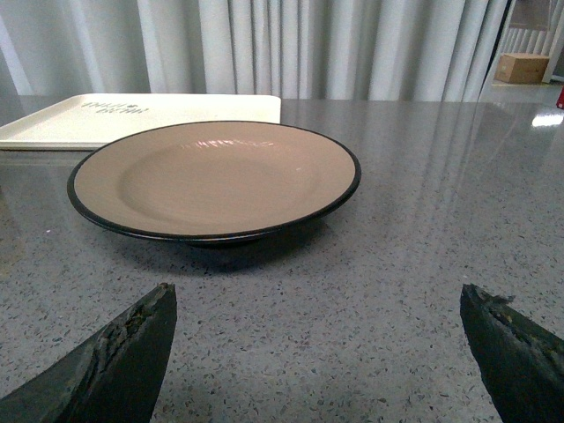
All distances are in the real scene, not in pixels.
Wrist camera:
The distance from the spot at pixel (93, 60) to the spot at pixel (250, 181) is 0.555 meters.
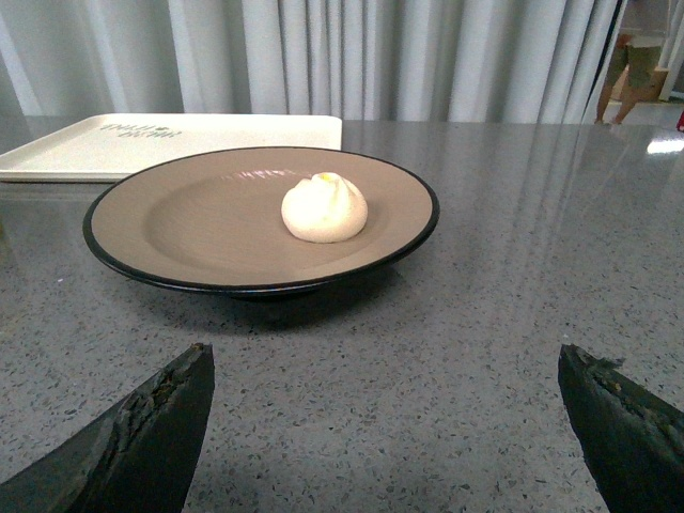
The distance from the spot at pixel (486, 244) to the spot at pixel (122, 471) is 0.307 meters.
